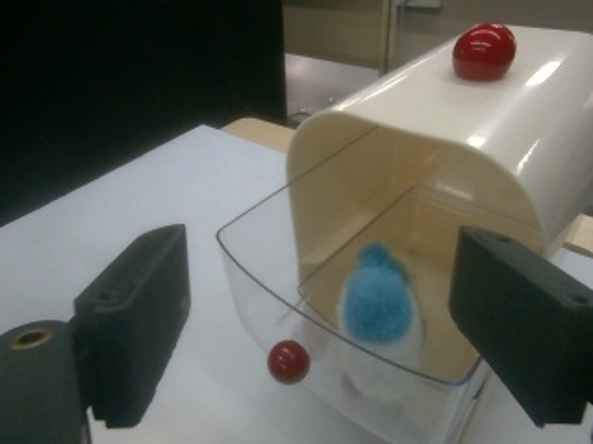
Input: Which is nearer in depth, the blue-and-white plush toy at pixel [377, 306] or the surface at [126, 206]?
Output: The blue-and-white plush toy at pixel [377, 306]
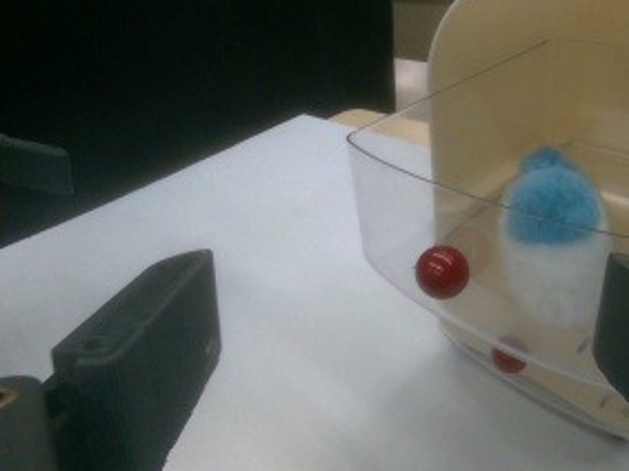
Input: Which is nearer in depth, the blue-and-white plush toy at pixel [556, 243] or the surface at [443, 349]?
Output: The blue-and-white plush toy at pixel [556, 243]
